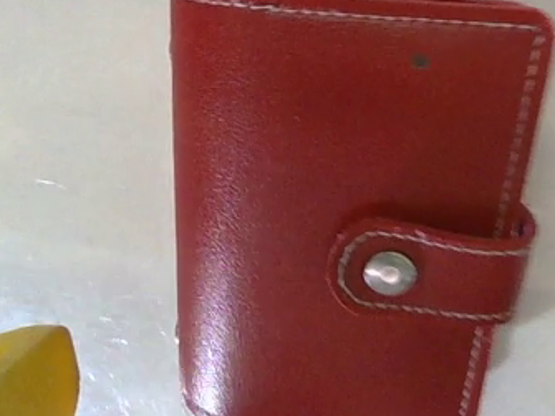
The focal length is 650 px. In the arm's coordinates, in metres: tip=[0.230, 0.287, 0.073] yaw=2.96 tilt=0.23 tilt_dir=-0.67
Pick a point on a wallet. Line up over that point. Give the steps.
Wallet: at (355, 120)
Where the gripper would land: (368, 237)
Gap right in the image ≈ -0.003 m
Gap up in the image ≈ 0.023 m
Image right, in the arm's axes = (cos(yaw), sin(yaw)) = (cos(2.96), sin(2.96)) = (-0.984, 0.181)
Image up, in the arm's axes = (-sin(yaw), cos(yaw)) = (-0.181, -0.984)
Move = gap right × image right + gap up × image up = -0.003 × (-0.984, 0.181) + 0.023 × (-0.181, -0.984) = (-0.001, -0.023) m
Target = tip + move = (0.230, 0.287) + (-0.001, -0.023) = (0.229, 0.264) m
Length of the move = √((-0.001)² + (-0.023)²) = 0.023 m
Lined up before moving (within 0.02 m)? 0.023 ≥ 0.02, so no
